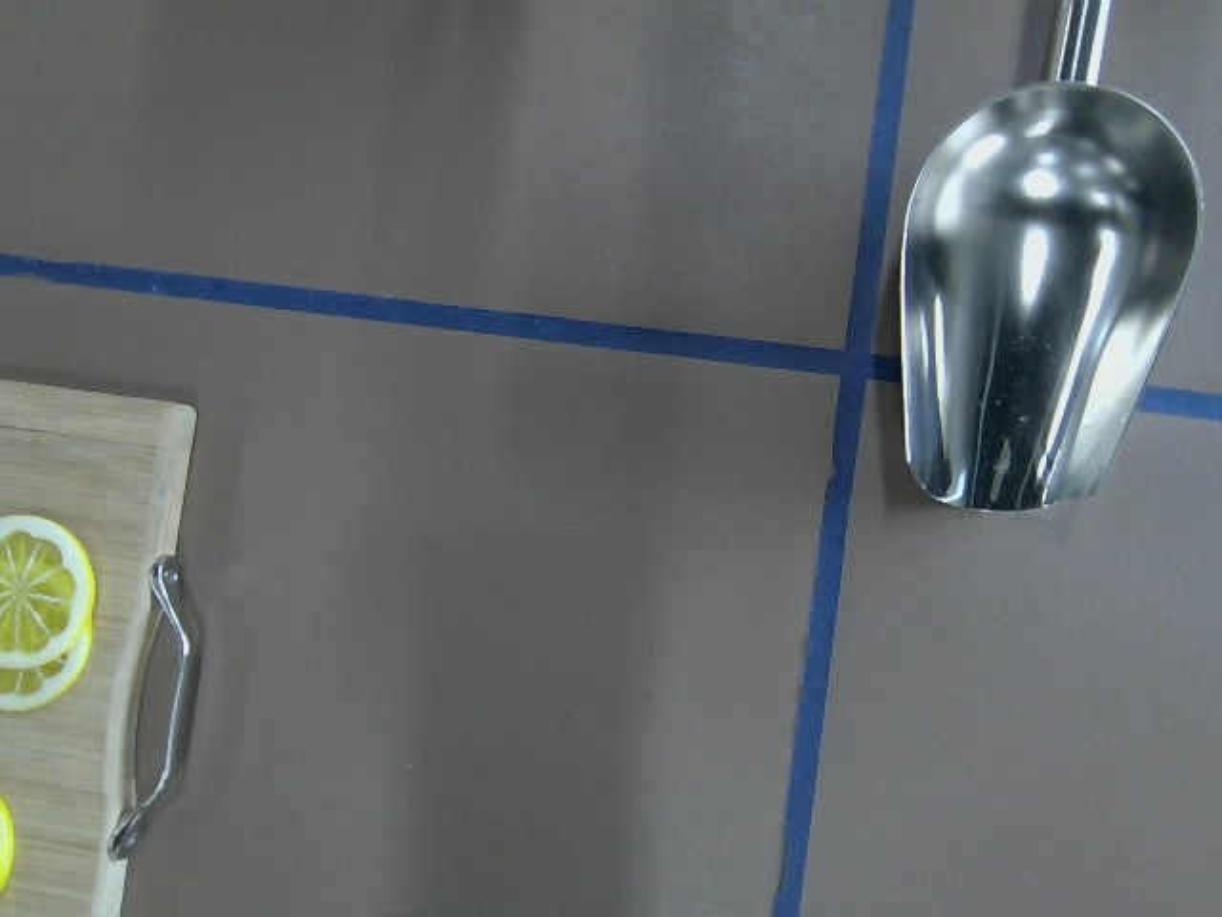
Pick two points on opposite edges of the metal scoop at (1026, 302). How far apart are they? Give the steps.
Actual size ≈ 15.1 cm
Edge pixels: (964, 504), (1097, 77)
Apparent size = √((1097 − 964)² + (504 − 77)²) = 447 px
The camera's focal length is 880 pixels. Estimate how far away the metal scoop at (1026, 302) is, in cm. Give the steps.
Depth = focal length × actual size / apparent size = 880 × 15.1 / 447 = 29.7 cm
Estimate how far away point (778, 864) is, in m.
0.333
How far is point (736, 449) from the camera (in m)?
0.343
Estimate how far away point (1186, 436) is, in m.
0.329
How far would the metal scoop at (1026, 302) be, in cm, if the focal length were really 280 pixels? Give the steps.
Depth = focal length × actual size / apparent size = 280 × 15.1 / 447 = 9.5 cm
